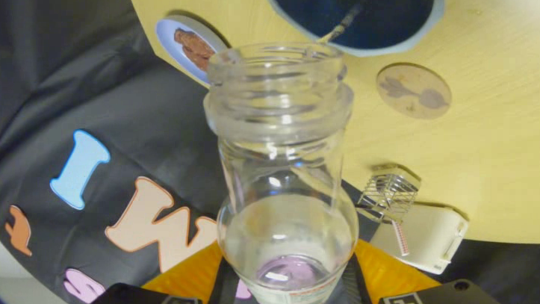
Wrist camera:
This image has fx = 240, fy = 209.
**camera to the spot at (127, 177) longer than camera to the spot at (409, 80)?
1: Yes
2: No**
1: Yes

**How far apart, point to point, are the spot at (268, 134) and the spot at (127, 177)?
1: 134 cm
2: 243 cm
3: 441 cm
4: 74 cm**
4: 74 cm

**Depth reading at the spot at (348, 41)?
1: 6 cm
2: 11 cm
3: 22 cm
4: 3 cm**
2: 11 cm

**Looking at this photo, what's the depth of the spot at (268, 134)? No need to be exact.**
7 cm

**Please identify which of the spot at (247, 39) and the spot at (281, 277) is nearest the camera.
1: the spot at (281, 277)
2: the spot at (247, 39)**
1: the spot at (281, 277)

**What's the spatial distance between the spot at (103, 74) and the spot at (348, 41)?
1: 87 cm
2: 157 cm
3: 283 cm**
1: 87 cm

